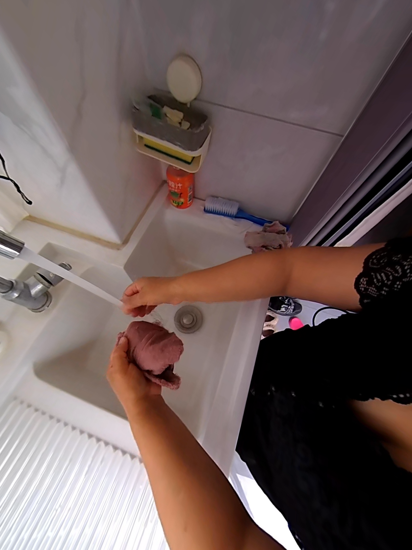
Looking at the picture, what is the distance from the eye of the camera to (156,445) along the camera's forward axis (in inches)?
10.71

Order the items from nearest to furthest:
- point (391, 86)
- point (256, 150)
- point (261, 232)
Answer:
1. point (391, 86)
2. point (256, 150)
3. point (261, 232)

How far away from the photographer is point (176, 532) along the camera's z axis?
21.8 centimetres

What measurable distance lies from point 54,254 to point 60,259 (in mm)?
16

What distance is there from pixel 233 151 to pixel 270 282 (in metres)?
0.308

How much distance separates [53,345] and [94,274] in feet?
0.586

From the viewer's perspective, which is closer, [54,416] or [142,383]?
[142,383]

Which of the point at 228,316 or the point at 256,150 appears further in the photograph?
the point at 228,316

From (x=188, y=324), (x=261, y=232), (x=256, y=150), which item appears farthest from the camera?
(x=188, y=324)

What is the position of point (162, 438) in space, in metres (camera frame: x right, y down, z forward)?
(-0.061, 0.227, 0.277)

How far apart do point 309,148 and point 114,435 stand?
63.8cm

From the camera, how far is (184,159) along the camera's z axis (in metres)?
0.394

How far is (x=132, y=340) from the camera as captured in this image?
34.2 cm

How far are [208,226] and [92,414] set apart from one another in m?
0.486

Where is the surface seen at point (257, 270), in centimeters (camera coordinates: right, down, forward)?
(8.6, -0.7, 33.4)

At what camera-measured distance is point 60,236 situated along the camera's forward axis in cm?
48.0

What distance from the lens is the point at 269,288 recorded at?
338 millimetres

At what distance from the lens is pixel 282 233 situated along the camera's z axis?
0.509 meters

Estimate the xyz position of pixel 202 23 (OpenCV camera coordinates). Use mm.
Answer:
(-5, -422, 336)

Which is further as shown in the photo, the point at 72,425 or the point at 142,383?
the point at 72,425

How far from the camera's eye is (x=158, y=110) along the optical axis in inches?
14.62

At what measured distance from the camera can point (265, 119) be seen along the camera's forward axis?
36.3 centimetres

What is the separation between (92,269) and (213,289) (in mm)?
325
